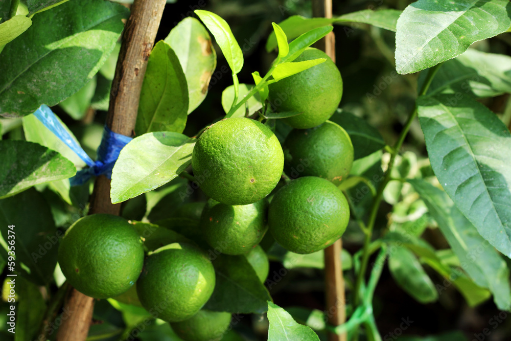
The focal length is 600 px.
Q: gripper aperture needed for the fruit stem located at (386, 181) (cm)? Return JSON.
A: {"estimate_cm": 0.4}
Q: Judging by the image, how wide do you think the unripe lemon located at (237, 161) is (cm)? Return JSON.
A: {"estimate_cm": 4.4}
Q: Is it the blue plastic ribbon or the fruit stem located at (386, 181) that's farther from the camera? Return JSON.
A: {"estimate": "fruit stem"}
